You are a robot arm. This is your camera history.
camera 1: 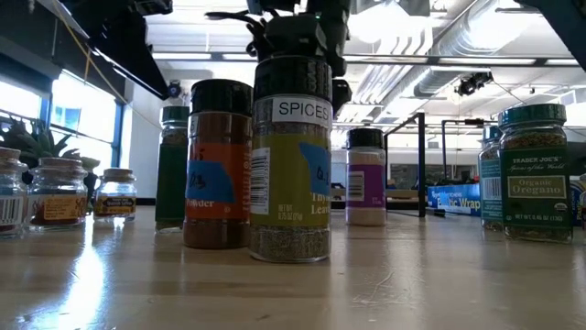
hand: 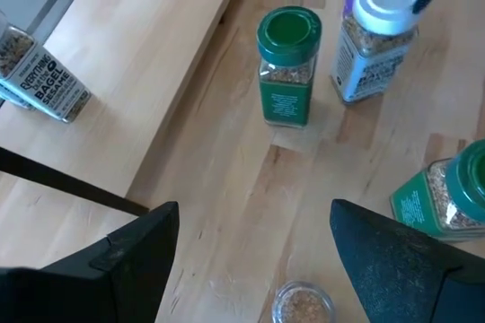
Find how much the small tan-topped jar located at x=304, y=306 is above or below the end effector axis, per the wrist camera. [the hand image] down by 0.090 metres
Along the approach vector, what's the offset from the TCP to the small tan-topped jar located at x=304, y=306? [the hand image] 0.043 metres
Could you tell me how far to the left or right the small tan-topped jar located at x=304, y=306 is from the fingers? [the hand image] right by 0.039 metres
